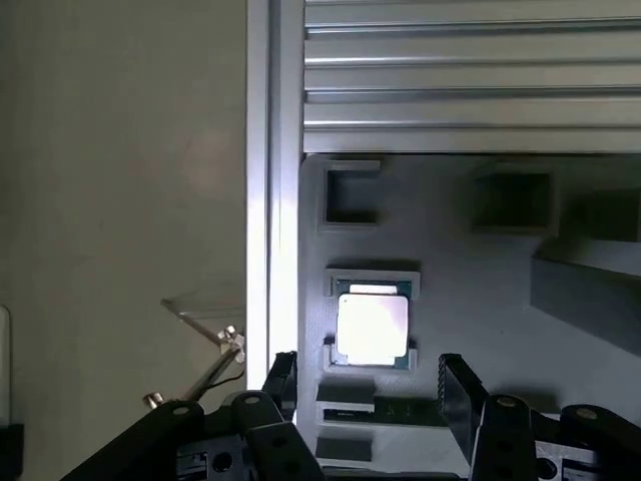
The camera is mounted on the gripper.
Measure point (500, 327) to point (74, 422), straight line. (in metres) 1.345 meters
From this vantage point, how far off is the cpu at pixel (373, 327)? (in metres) 0.234 meters
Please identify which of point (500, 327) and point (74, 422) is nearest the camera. point (500, 327)
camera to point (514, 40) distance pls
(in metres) 0.240 meters
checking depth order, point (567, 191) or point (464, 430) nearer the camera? point (464, 430)
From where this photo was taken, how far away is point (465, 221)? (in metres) 0.241 meters
